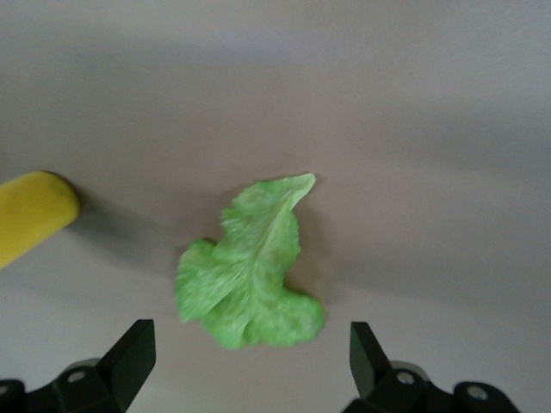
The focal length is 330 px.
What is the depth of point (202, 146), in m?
0.24
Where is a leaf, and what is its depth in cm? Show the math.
Position in the image: (250, 268)
Endpoints: (177, 267), (296, 260)
Apparent size = √((296 - 177)² + (267 - 260)²) = 119 px
Actual size ≈ 9.3 cm
Depth = focal length · actual size / apparent size = 330 · 9.3 / 119 = 25.8 cm
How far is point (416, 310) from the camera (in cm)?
27.2
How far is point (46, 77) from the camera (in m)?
0.23
